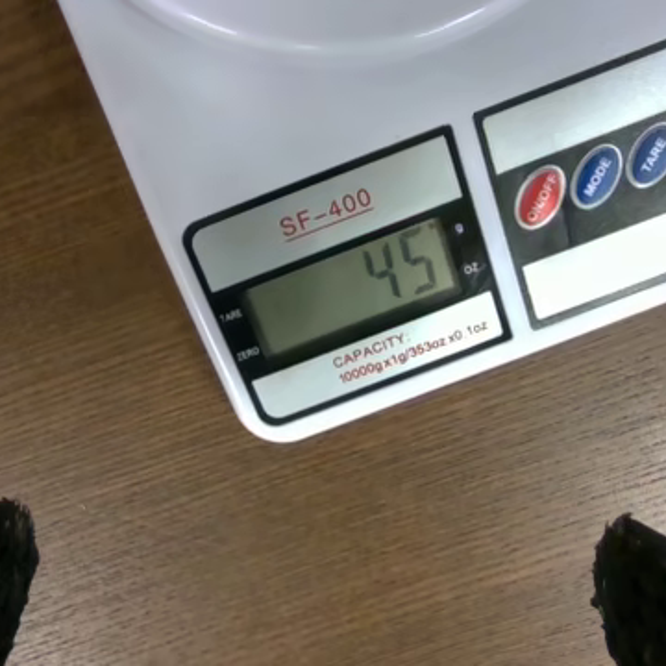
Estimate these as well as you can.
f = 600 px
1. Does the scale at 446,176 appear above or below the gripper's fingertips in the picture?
In the picture, the scale at 446,176 is above the gripper's fingertips.
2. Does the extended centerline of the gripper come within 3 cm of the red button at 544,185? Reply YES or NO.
NO.
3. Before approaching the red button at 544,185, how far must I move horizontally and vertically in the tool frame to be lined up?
Go 5.4 cm to the right and 4.0 cm up.
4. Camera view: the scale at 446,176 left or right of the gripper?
From what I can see, right.
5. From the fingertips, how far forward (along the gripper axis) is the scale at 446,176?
I'd say 7.6 cm.
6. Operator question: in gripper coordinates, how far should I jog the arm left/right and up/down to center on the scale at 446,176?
To center the scale at 446,176 on the tool axis, the gripper moves 3.0 cm to the right and 4.3 cm up.
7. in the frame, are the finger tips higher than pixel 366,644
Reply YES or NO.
YES.
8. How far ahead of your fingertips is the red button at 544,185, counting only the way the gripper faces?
Around 7.8 cm to go.
